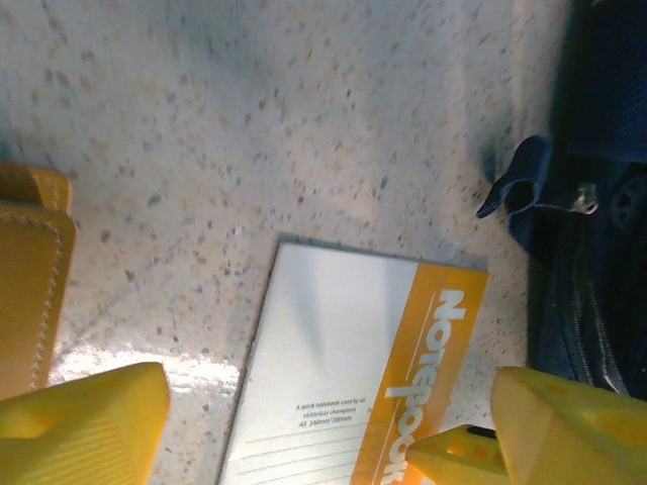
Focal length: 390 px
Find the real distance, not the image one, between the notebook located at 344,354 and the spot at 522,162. approx 12.2 cm
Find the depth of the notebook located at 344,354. Around 18.7 cm.
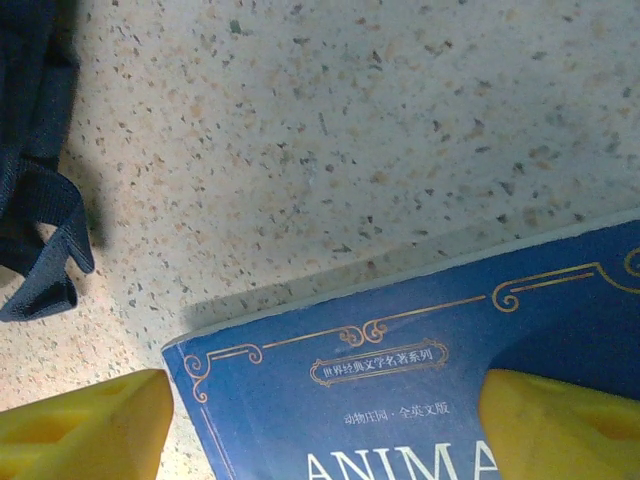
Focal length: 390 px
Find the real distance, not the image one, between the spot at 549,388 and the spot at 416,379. approx 3.0 cm
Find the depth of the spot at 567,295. Around 8.1 cm.
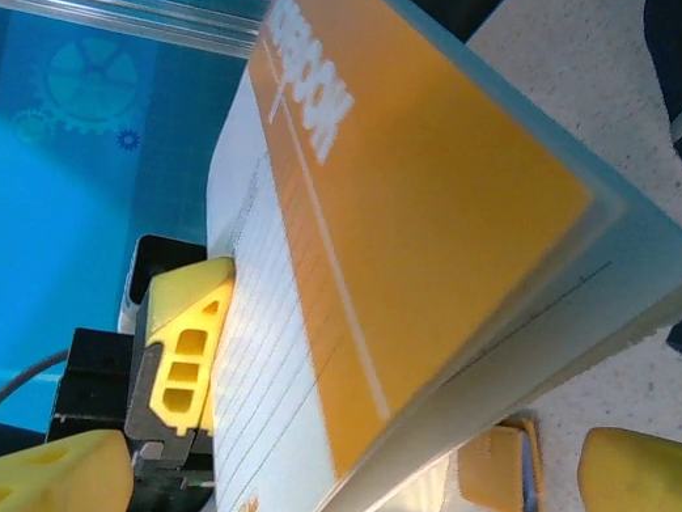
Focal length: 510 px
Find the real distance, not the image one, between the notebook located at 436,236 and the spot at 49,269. approx 71.1 cm
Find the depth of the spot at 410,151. Around 8.8 cm.
